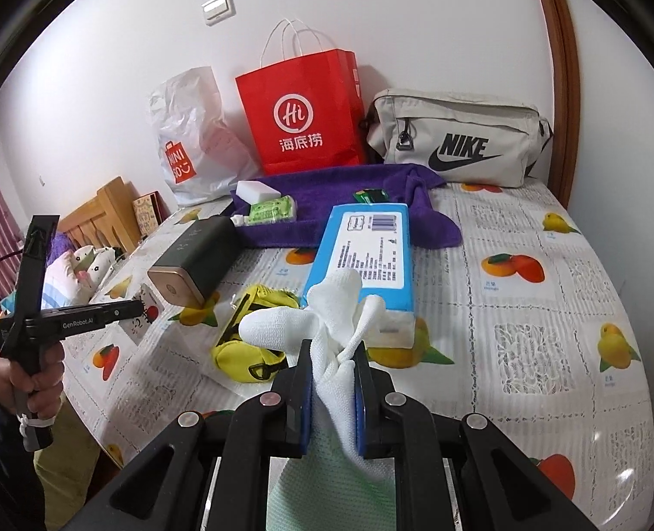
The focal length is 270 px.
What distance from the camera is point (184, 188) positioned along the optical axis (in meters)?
0.566

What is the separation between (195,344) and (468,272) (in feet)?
1.045

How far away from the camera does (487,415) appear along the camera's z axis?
151mm

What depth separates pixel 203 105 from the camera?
444 mm

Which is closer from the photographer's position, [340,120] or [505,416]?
[505,416]

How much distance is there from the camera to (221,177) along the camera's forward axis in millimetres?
548

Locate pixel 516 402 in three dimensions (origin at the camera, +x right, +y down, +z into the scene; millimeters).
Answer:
(150, 106, 149)

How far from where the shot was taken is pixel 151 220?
2.837 ft

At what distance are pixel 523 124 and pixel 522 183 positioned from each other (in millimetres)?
125

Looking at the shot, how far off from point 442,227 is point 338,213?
0.437ft

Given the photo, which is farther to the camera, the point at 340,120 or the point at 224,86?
the point at 224,86

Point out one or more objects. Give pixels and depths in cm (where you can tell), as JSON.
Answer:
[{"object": "grey pouch", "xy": [456, 138], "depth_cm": 39.5}, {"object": "glove", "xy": [323, 319]}]

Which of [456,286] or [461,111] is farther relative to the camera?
[461,111]

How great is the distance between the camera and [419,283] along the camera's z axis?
0.273 m

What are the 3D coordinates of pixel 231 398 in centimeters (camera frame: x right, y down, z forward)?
(-8.7, 11.8, 20.7)

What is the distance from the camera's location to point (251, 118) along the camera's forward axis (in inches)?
19.69

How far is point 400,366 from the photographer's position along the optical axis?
204 mm

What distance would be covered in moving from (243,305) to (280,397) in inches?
8.20
